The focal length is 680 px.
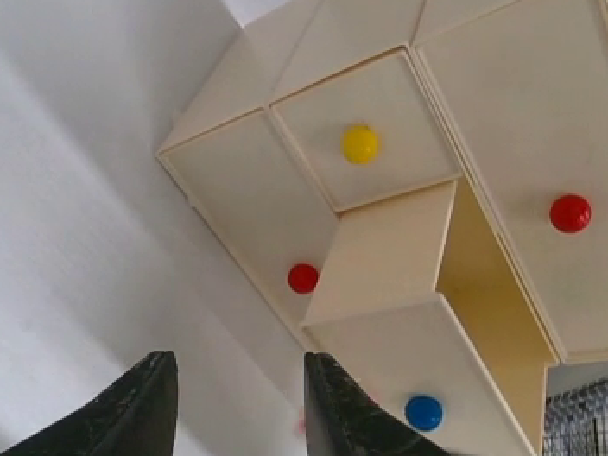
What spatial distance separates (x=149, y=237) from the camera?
14.66 inches

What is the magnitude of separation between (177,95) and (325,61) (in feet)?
0.385

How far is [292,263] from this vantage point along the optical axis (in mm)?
423

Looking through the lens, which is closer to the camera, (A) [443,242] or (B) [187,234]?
(A) [443,242]

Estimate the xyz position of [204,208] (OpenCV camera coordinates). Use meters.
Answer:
(-0.061, -0.012, 0.411)

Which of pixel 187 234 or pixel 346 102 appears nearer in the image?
pixel 346 102

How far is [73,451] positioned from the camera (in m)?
0.085

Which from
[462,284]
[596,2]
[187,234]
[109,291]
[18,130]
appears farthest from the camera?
[462,284]

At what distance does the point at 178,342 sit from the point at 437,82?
0.191m

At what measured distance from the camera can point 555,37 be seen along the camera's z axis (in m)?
0.295

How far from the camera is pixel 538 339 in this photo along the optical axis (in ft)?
1.403

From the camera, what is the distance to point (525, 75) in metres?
0.309

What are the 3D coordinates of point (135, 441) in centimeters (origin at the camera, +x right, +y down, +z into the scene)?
(-2.6, 3.3, 10.1)

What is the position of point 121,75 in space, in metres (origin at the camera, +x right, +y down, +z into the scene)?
(-0.104, -0.086, 0.388)

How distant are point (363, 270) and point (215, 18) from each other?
0.800ft

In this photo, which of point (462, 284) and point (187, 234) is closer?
point (187, 234)

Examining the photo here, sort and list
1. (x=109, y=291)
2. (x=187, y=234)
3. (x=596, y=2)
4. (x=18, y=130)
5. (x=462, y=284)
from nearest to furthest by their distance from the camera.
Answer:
(x=596, y=2), (x=18, y=130), (x=109, y=291), (x=187, y=234), (x=462, y=284)

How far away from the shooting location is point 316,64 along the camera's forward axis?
0.353 m

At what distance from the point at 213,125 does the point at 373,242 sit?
10.9 cm

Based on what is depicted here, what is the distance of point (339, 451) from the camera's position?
0.087 metres

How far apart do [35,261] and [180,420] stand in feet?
0.387

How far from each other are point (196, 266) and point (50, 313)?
11.2 cm

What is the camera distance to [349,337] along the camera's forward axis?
32.5 centimetres
